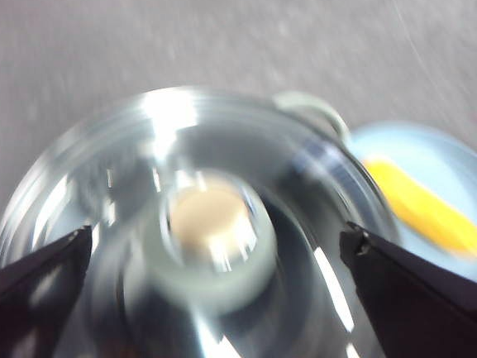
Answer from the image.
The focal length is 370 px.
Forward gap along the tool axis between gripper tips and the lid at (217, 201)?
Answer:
4.5 centimetres
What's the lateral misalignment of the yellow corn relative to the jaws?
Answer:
right by 19.2 centimetres
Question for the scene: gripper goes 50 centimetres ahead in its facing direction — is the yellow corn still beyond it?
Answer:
no
